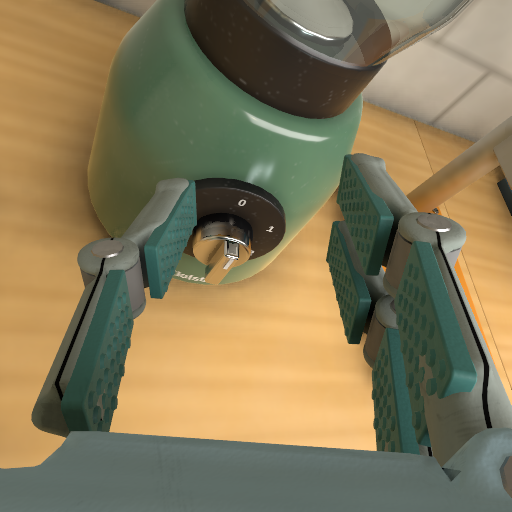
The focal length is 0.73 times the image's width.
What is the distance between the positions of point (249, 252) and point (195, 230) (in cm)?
3.2

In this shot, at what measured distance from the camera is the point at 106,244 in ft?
0.320

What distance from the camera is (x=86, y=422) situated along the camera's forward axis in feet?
0.207

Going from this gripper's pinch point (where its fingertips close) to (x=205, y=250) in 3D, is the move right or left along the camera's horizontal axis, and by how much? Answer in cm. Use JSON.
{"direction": "left", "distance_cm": 3.0}

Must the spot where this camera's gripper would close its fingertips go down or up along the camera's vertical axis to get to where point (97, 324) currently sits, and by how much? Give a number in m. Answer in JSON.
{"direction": "down", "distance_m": 0.023}

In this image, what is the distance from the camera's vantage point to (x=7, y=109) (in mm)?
286

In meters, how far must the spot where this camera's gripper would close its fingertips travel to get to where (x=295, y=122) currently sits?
0.079

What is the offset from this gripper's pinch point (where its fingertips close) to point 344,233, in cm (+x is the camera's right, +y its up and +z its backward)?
(2.9, -0.1, -0.7)

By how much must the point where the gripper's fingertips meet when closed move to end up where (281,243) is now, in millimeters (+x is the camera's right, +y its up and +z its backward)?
(15, -1, -130)

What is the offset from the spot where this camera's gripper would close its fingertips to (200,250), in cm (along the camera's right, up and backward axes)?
(-3.3, -0.6, -7.6)

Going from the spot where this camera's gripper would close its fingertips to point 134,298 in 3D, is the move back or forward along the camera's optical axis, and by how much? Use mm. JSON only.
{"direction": "back", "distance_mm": 30}

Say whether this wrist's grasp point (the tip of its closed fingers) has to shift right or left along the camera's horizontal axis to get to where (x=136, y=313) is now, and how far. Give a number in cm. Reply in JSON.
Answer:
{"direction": "left", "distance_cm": 3.5}

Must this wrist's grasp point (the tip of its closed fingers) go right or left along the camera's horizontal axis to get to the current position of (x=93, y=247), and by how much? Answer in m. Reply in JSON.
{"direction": "left", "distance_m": 0.044}

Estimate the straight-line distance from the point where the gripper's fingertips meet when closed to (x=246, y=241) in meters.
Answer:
0.074

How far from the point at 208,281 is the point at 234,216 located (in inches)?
1.55

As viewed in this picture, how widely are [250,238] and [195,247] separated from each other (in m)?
0.030

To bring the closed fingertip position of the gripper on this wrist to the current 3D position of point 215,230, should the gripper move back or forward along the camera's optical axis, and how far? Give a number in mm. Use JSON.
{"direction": "forward", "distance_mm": 69}

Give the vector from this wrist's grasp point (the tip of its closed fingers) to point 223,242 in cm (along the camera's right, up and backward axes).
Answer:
(-1.9, -0.2, -6.6)

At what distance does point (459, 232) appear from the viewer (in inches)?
3.37

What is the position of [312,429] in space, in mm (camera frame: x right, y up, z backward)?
(41, -127, -279)
